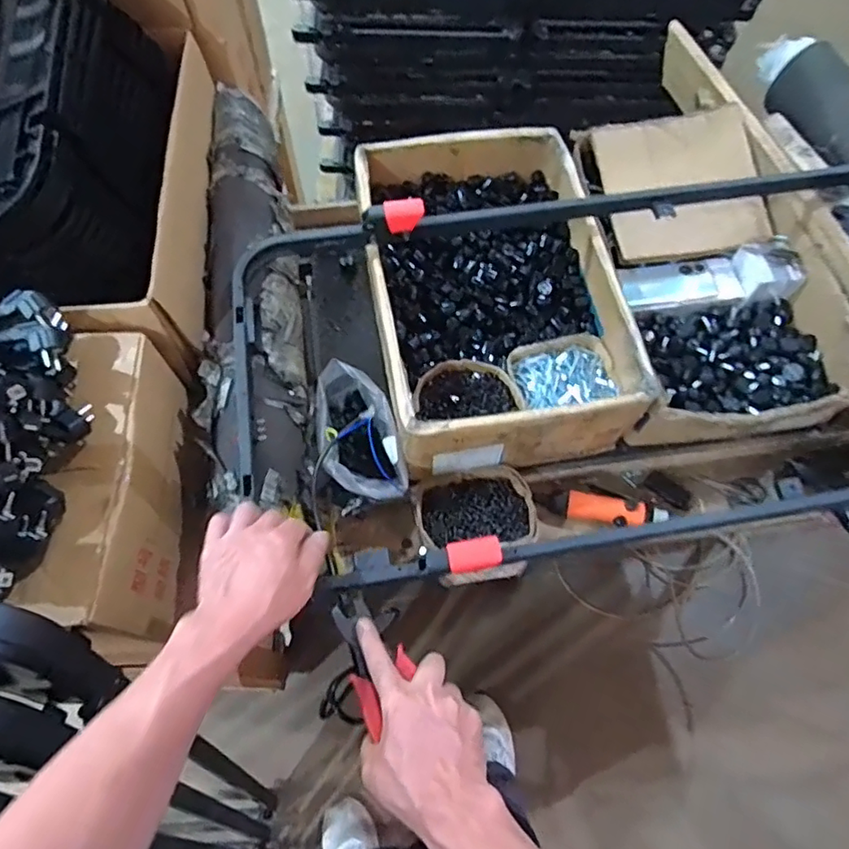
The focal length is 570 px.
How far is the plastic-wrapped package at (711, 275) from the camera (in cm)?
96.2
